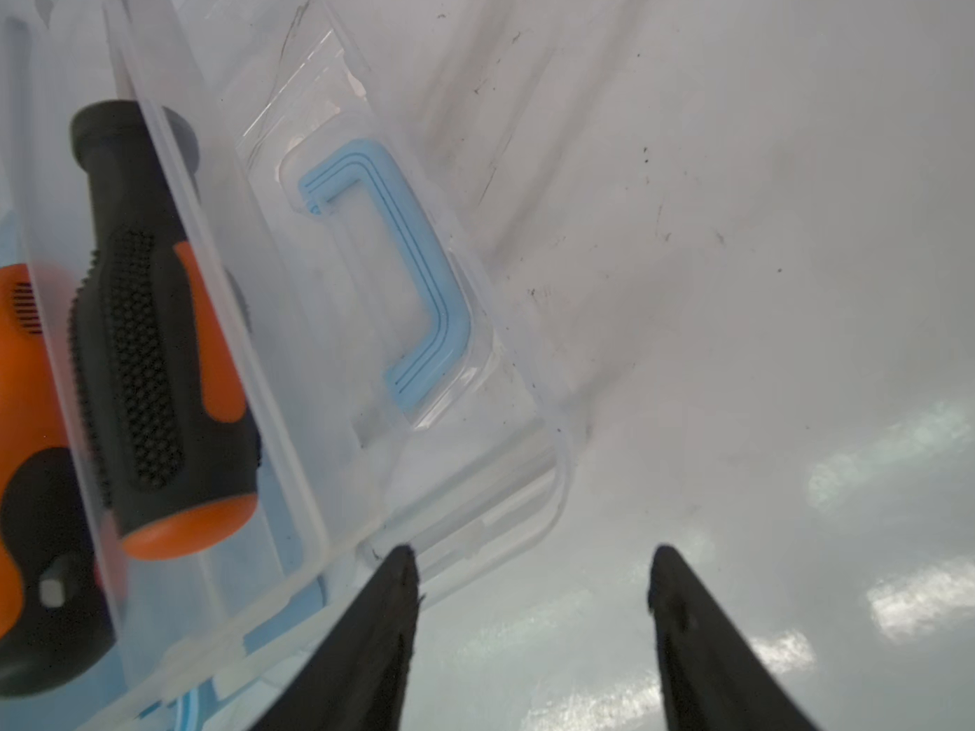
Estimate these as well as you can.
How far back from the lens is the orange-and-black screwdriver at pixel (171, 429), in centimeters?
8.7

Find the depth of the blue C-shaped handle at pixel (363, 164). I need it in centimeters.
24.5

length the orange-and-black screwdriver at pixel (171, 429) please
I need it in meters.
0.092

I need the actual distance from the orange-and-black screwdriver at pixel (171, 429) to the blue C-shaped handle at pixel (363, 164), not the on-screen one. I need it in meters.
0.184

